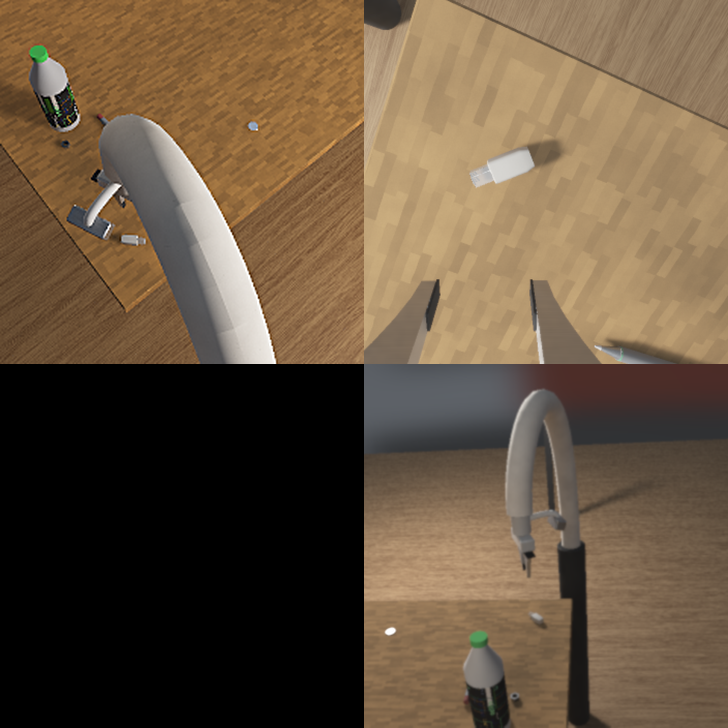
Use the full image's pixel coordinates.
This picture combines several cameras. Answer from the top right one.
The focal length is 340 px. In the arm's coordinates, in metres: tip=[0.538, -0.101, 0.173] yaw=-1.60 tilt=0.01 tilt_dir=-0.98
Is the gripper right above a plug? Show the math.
Plug: at (504, 166)
Going straight down, the gripper lands at: (493, 179)
Offset right in the picture ≈ 0.008 m
Offset up in the picture ≈ 0.013 m
Picture right, in the arm's axes = (cos(yaw), sin(yaw)) = (cos(-1.60), sin(-1.60)) = (-0.029, -1.000)
Picture up, in the arm's axes = (-sin(yaw), cos(yaw)) = (1.000, -0.029)
Move = offset right × picture right + offset up × picture up = 0.008 × (-0.029, -1.000) + 0.013 × (1.000, -0.029) = (0.013, -0.008) m
Goal = tip + move = (0.538, -0.101) + (0.013, -0.008) = (0.551, -0.109) m
Length of the move = √(0.013² + (-0.008)²) = 0.015 m
Lined up (within 0.02 m)? 0.015 < 0.02, so yes
